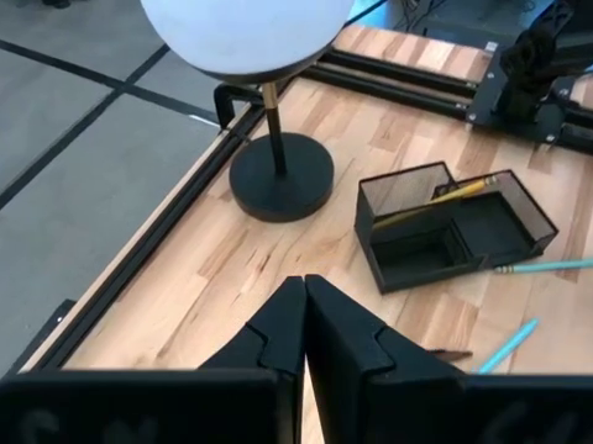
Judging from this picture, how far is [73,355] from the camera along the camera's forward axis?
468 millimetres

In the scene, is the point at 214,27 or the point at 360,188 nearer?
the point at 214,27

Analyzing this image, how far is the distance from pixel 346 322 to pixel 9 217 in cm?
208.7

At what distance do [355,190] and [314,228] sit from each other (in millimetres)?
88

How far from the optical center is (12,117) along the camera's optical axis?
2.095 metres

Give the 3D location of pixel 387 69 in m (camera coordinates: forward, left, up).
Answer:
(0.716, -0.159, 0.268)

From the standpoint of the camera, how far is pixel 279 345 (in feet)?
0.219

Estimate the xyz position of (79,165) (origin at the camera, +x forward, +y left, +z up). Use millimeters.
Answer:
(1864, 1049, 272)

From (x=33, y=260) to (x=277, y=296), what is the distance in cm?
184.5

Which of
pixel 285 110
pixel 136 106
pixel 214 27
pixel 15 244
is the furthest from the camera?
pixel 136 106

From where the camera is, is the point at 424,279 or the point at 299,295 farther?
the point at 424,279

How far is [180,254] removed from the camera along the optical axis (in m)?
0.543

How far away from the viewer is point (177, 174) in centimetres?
179.4

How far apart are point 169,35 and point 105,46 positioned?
2.549 m

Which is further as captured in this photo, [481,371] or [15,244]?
[15,244]

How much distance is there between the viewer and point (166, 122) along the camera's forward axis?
2.002 meters

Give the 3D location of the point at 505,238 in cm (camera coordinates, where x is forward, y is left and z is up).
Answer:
(52.9, -26.7, -2.2)

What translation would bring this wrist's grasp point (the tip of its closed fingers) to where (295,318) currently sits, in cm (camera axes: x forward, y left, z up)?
(-3.2, 0.3, 0.1)

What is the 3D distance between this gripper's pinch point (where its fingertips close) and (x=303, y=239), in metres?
0.437

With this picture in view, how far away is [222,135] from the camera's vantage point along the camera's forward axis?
0.649 meters

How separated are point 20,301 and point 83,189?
0.560 metres

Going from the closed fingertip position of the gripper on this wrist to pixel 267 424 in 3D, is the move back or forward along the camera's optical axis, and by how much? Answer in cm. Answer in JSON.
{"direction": "back", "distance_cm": 7.4}

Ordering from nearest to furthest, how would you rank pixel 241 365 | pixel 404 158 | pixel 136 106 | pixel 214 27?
pixel 241 365
pixel 214 27
pixel 404 158
pixel 136 106

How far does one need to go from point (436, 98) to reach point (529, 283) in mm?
330

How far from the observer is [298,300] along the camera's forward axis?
0.288 feet

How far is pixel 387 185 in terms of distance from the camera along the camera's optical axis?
48.4cm

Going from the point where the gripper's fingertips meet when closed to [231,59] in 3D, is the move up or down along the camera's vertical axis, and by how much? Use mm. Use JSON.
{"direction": "up", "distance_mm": 157}
